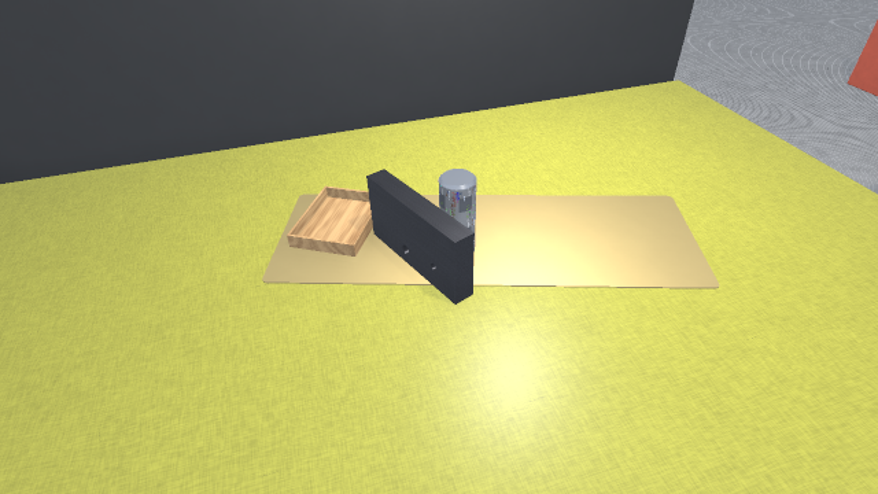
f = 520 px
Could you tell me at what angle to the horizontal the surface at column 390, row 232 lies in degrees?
around 90 deg
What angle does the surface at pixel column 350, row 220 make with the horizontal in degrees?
around 0 deg
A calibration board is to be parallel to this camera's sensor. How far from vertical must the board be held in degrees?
around 39 deg
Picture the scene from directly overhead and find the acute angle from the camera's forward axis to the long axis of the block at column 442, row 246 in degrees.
around 37 deg
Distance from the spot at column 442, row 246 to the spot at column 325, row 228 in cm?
around 26 cm
